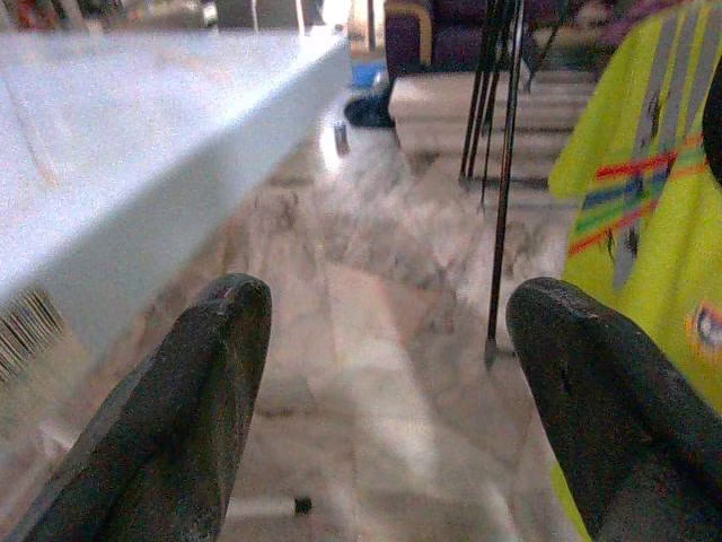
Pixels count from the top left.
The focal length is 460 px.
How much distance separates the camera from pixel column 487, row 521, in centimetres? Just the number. 77.1
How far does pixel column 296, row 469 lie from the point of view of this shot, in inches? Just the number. 33.0
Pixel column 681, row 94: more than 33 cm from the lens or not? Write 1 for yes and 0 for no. 1
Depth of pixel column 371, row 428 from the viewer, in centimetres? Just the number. 89.5
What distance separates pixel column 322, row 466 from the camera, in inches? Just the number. 33.1
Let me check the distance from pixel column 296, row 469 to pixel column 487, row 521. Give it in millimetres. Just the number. 344
